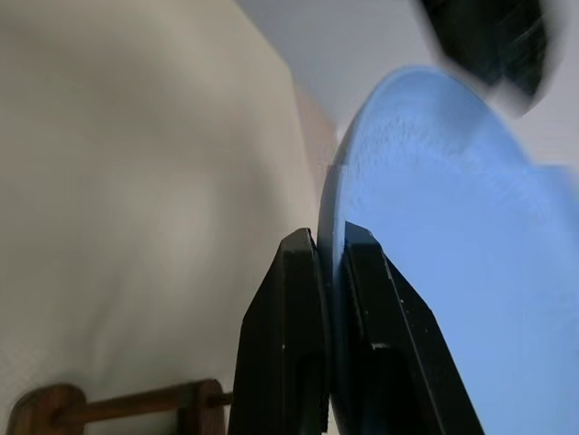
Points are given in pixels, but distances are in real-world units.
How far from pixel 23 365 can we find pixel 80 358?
0.93 inches

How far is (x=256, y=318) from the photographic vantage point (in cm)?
6.5

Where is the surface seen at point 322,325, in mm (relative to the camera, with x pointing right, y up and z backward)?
(6, -19, -62)

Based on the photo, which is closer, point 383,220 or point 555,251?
point 383,220

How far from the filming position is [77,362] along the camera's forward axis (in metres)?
0.17

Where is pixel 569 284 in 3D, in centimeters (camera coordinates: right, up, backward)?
(14.7, -3.5, -19.1)

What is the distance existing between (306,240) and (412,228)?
0.07 meters

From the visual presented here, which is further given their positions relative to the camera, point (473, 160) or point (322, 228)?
point (473, 160)

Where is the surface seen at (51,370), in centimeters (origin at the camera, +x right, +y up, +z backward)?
(-10.9, -7.0, -16.2)

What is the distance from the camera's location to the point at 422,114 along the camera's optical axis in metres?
0.15

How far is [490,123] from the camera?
17.4 cm

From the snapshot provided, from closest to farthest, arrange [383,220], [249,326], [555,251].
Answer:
[249,326], [383,220], [555,251]

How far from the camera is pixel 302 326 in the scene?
0.202 feet

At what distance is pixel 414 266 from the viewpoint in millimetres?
135

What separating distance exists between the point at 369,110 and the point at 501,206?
109 millimetres

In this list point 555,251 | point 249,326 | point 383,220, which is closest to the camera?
point 249,326

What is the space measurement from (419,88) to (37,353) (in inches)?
7.83

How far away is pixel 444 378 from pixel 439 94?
4.81 inches

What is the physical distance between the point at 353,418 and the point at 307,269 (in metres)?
0.03

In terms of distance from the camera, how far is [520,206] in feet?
0.62

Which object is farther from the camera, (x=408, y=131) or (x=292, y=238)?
(x=408, y=131)

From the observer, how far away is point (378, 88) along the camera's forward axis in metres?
0.12

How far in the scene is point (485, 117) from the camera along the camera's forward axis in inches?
6.68
